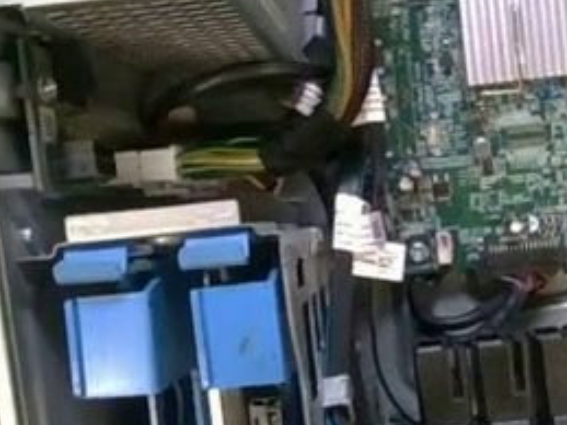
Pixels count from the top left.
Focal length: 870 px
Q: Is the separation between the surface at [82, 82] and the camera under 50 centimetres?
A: Yep.
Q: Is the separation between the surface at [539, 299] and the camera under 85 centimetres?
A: Yep.
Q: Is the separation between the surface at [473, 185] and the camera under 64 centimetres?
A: Yep.
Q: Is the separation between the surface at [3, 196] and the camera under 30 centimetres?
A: Yep.
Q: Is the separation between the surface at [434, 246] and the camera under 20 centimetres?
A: Nope.
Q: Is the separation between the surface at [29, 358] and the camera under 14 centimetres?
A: Nope.
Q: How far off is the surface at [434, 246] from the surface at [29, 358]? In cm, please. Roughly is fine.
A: I get 18 centimetres.
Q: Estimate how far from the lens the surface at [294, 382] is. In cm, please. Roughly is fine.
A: Somewhere near 23 centimetres.
